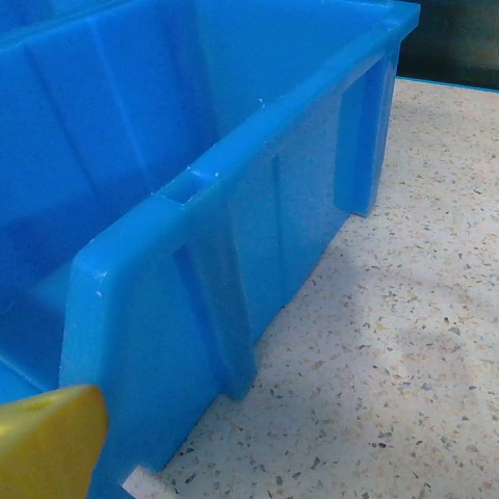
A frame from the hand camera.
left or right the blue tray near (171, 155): left
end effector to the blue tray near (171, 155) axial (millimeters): 213
